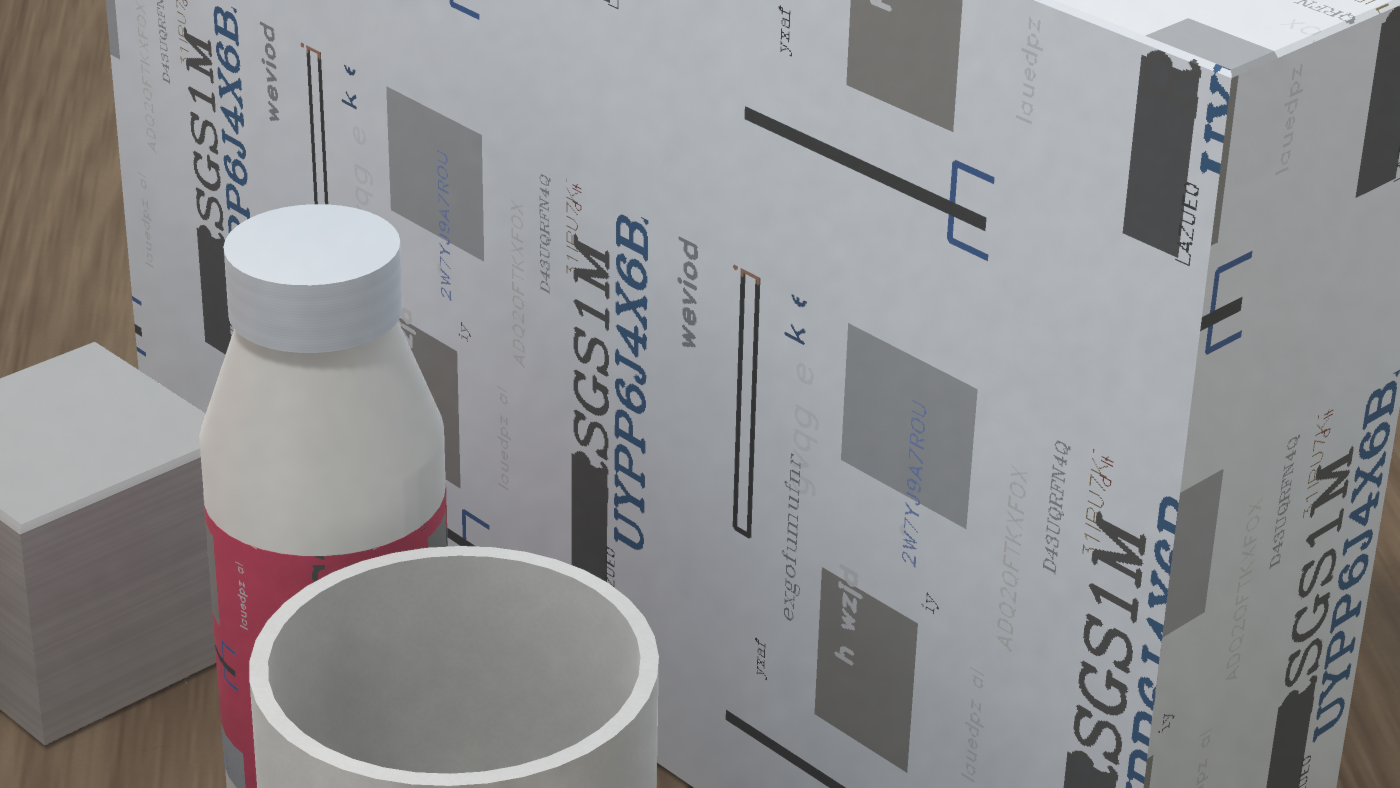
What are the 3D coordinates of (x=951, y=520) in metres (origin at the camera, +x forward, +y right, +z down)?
(0.482, 0.042, 0.021)

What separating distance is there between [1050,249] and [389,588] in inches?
5.21

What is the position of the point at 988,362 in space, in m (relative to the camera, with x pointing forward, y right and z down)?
(0.462, 0.046, -0.005)

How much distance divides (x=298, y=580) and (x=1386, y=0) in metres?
0.209

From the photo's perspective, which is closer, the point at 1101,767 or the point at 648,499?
the point at 1101,767

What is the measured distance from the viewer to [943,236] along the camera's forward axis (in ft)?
1.509

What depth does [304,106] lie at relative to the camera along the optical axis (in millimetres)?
586

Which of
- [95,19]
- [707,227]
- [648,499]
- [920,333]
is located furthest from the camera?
[95,19]

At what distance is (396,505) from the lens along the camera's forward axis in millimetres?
504

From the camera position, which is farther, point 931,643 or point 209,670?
point 209,670

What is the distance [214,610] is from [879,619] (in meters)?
0.121

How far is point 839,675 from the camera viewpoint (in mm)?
519

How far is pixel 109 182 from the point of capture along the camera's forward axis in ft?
2.594

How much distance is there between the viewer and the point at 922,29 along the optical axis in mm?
448

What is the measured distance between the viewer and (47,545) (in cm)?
55.4

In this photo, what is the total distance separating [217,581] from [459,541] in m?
0.089

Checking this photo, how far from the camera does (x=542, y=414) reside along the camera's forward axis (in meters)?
0.561

